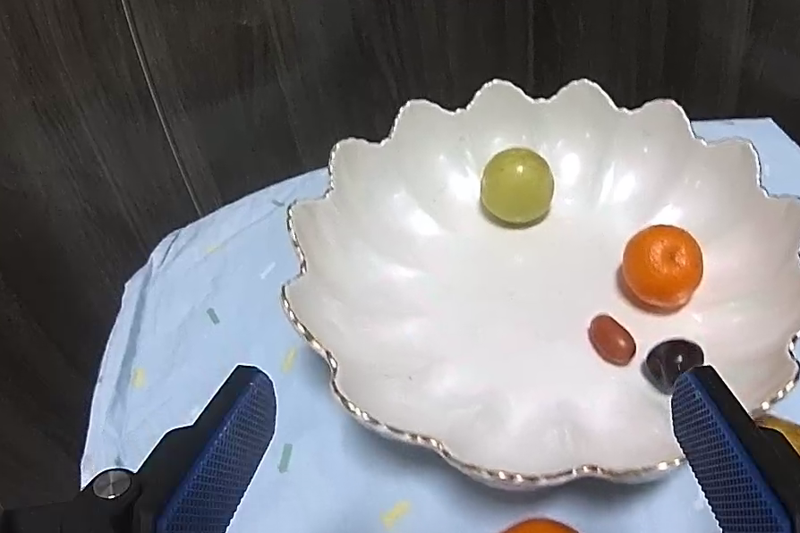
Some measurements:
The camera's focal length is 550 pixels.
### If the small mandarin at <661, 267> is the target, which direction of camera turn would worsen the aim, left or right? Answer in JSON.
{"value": "left"}

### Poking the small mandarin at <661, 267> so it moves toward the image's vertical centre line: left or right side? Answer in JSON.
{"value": "right"}

